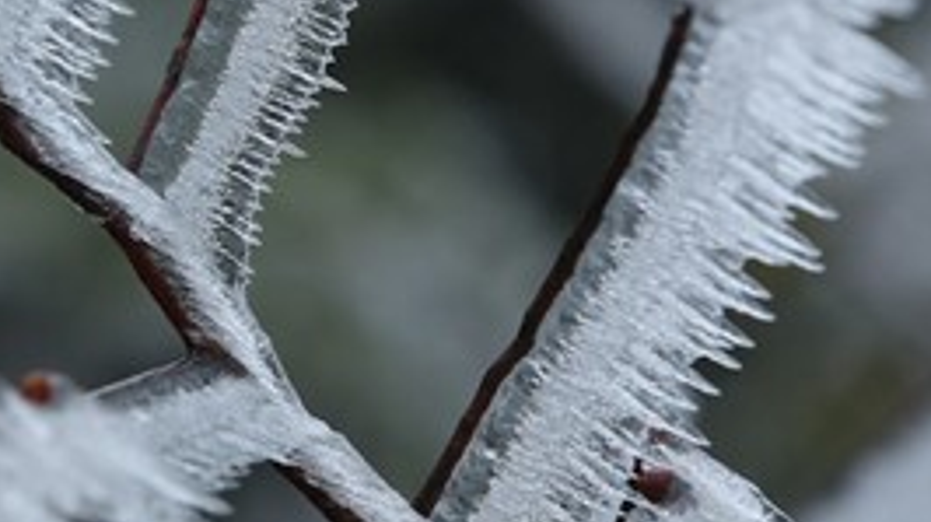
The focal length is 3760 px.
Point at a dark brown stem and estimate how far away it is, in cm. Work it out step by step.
Position in the image: (558, 271)
Endpoints: (425, 513), (691, 15)
Apparent size = sqrt((691 - 425)^2 + (513 - 15)^2) = 565 px
Real size ≈ 4.8 cm
Depth = focal length * real size / apparent size = 3760 * 4.8 / 565 = 31.9 cm
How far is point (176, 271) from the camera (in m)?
0.334
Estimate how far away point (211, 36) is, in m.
0.336
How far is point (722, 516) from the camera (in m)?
0.322
